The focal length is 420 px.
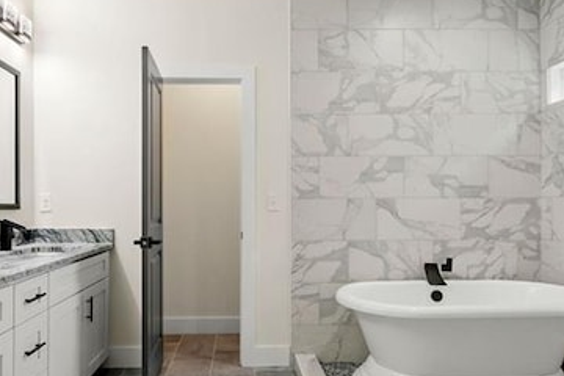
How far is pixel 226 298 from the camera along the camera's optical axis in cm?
380

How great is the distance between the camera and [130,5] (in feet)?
9.75

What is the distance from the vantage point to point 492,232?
3072mm

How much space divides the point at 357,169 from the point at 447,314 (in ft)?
4.00

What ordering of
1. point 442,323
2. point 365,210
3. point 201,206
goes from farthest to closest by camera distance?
point 201,206
point 365,210
point 442,323

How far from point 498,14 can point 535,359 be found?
232 centimetres

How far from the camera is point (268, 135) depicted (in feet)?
9.87

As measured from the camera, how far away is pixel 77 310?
7.23ft

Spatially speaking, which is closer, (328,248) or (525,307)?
(525,307)

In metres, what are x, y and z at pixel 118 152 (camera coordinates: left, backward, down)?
(1.17, -2.91, -0.24)

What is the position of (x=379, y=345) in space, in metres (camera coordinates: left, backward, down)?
(-0.52, -2.28, 0.86)

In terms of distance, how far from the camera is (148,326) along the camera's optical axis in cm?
236

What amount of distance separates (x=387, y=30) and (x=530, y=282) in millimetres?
1965

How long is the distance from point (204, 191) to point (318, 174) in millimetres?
1301

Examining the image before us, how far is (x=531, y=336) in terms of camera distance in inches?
86.9

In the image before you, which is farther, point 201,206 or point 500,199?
point 201,206

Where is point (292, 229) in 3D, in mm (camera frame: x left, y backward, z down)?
(-59, -2959, 301)

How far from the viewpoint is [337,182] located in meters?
3.01

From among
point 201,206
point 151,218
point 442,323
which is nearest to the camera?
point 442,323

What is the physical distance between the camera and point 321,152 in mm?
3010

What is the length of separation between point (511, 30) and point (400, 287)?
1.99 metres

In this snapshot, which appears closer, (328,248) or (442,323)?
(442,323)

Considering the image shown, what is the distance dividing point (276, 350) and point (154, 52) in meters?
2.29
